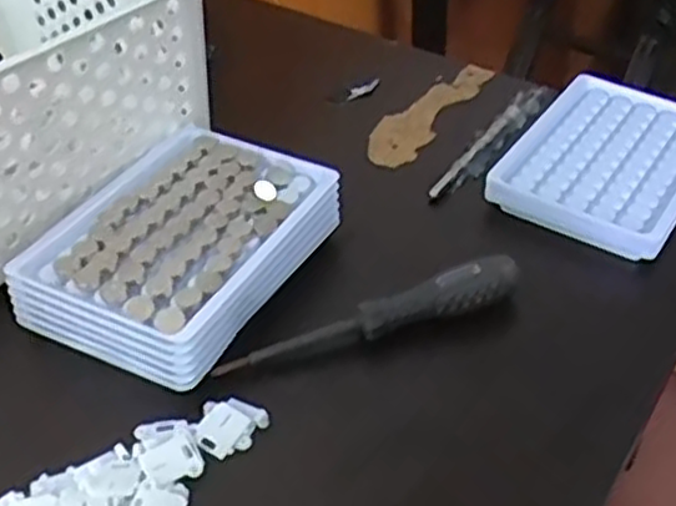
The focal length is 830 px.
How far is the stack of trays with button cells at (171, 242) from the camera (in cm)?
39.7
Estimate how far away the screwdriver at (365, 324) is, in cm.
37.8
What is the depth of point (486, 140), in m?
0.498
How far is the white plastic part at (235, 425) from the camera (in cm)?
34.3
